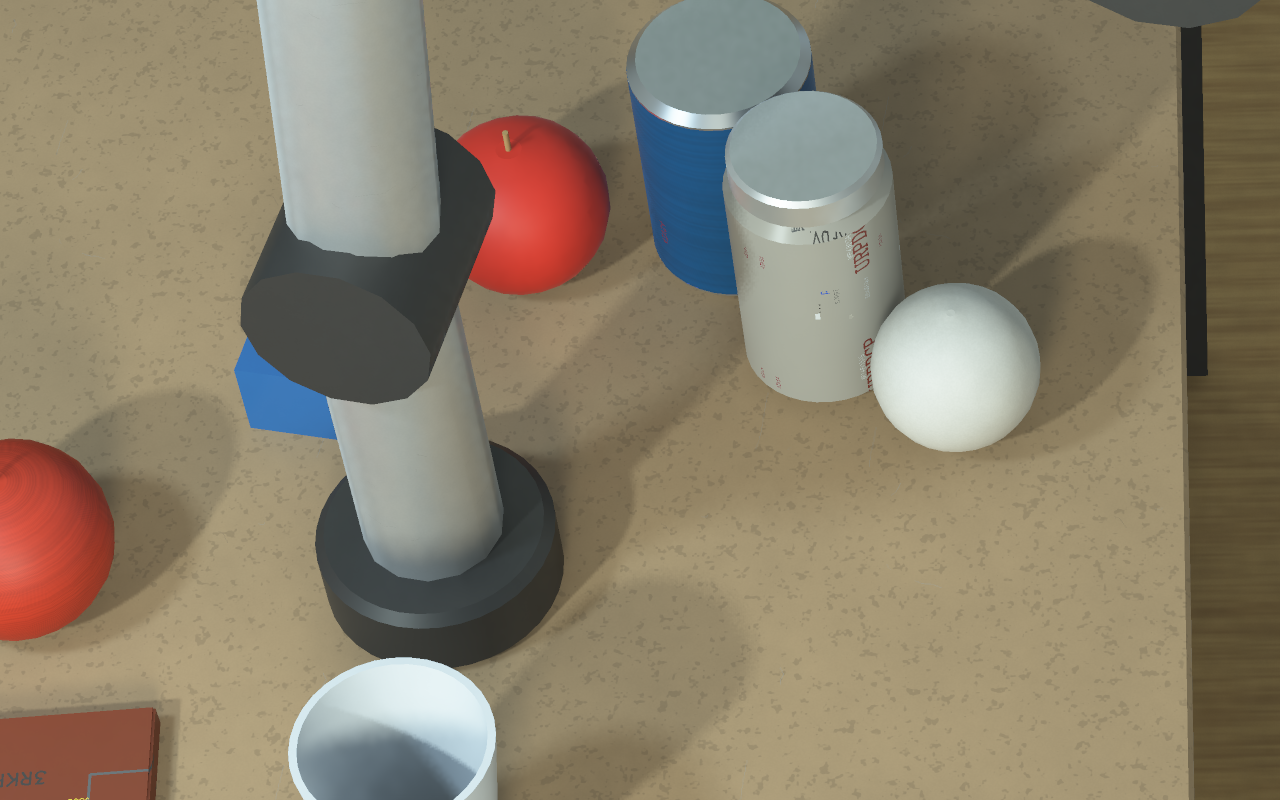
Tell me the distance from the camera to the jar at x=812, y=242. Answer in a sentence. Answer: The camera sees the jar at x=812, y=242 at a depth of 171 cm.
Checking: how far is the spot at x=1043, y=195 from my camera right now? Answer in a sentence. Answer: The image puts the spot at x=1043, y=195 at a depth of 185 cm.
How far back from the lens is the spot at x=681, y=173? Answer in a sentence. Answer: The camera is separated from the spot at x=681, y=173 by 177 cm.
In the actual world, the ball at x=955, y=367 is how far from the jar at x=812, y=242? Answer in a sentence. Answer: Between the ball at x=955, y=367 and the jar at x=812, y=242, the distance is 7 cm.
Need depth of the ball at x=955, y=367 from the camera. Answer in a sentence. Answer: The distance between the camera and the ball at x=955, y=367 comes out to 172 cm.
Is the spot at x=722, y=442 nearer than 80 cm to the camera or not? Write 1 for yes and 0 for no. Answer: 0
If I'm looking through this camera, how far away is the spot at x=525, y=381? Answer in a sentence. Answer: The distance between the camera and the spot at x=525, y=381 comes out to 181 cm.
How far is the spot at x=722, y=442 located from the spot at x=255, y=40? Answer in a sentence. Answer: The segment joining the spot at x=722, y=442 and the spot at x=255, y=40 has a length of 32 cm.
